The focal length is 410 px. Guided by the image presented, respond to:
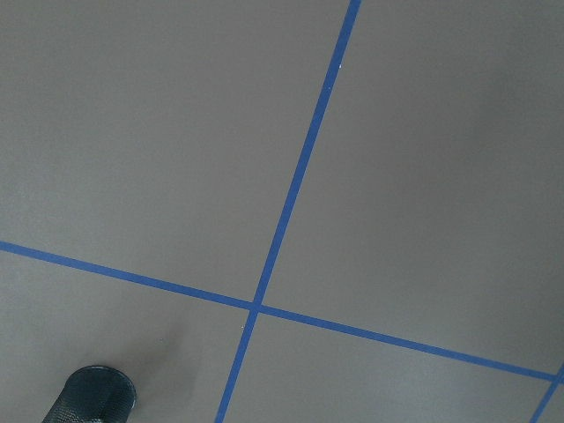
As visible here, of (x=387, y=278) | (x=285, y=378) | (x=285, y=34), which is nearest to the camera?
(x=285, y=34)

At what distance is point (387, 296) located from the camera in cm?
46.8

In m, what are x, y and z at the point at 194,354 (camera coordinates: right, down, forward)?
(-0.102, 0.164, 0.475)

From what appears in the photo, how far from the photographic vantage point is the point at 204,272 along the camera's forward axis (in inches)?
17.55

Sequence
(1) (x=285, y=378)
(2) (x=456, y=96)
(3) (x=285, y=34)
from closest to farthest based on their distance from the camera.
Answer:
(3) (x=285, y=34) → (2) (x=456, y=96) → (1) (x=285, y=378)

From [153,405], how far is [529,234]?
480mm

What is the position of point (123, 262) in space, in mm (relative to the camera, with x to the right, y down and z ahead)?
(-169, 52, 437)

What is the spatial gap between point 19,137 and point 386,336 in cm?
44.4

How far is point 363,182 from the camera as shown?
428mm

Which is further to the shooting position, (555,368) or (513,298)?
(555,368)

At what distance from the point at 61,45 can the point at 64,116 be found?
0.06 metres

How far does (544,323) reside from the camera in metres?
0.49

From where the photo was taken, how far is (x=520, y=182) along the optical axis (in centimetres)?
43.8

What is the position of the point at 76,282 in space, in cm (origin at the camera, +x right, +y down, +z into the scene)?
(-22.2, 7.5, 44.0)

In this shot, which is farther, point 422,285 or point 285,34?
point 422,285

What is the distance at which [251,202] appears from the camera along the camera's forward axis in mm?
426

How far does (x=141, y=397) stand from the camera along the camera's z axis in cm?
48.8

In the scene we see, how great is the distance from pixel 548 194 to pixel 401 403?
303 millimetres

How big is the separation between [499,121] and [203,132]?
30.0 centimetres

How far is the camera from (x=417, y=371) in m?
0.50

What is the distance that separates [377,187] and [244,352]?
0.24 meters

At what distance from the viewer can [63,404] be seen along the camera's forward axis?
0.41m
